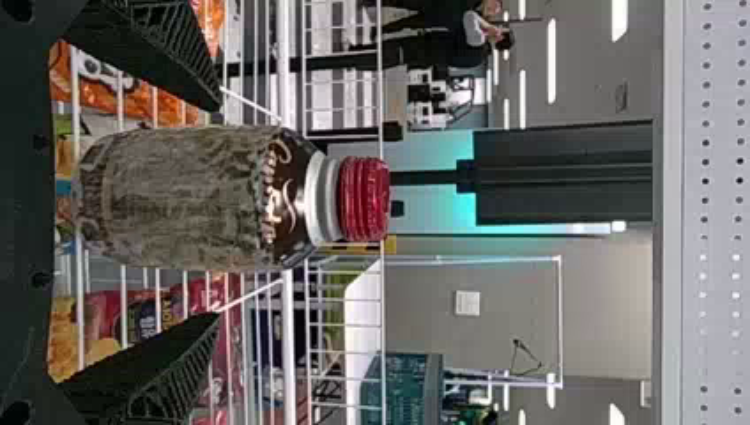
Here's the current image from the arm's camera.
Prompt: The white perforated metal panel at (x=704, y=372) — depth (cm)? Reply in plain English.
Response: It's about 32.0cm away.

